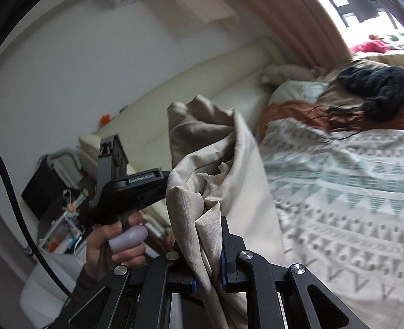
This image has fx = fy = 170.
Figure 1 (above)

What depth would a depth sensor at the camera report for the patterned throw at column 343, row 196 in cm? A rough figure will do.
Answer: 39 centimetres
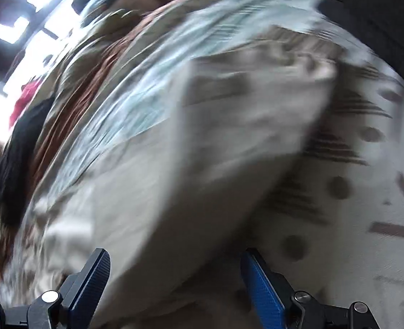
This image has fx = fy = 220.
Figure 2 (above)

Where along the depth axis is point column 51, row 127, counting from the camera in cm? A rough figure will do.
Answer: 62 centimetres
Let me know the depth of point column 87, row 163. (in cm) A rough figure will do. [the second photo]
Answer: 38 centimetres
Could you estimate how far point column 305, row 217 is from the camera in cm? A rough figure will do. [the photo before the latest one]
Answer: 42 centimetres
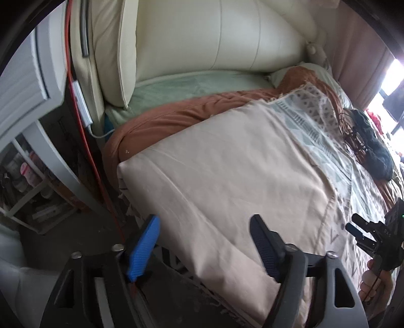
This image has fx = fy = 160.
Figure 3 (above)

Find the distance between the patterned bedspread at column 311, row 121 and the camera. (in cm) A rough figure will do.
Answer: 49 centimetres
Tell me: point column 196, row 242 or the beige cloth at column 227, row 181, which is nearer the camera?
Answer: Point column 196, row 242
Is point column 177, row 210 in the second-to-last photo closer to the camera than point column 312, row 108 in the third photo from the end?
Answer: Yes
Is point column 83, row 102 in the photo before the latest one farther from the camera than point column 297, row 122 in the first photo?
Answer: No
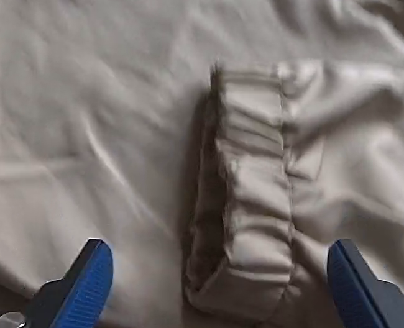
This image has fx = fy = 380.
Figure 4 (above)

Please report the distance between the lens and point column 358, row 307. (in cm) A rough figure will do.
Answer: 9 centimetres
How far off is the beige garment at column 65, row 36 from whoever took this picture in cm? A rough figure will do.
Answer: 17 centimetres
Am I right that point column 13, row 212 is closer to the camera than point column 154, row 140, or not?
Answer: Yes
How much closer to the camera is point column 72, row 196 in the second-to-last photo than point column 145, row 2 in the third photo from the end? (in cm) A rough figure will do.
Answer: 65 centimetres
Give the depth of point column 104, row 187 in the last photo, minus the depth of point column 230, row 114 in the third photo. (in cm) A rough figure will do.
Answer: -13 centimetres
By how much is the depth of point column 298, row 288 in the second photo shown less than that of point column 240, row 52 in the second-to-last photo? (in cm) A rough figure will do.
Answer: 31 centimetres
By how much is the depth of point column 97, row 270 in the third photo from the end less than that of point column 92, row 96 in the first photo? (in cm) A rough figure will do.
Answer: 77 centimetres
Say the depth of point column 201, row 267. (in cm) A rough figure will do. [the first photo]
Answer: 7 centimetres
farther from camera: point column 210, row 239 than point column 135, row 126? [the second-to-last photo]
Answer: No
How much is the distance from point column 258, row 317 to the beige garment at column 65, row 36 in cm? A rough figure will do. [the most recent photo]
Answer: 15 centimetres
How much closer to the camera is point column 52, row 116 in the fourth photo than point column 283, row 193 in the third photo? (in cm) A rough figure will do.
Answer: 7 centimetres
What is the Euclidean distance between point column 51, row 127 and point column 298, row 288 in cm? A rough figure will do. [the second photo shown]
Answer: 78 centimetres
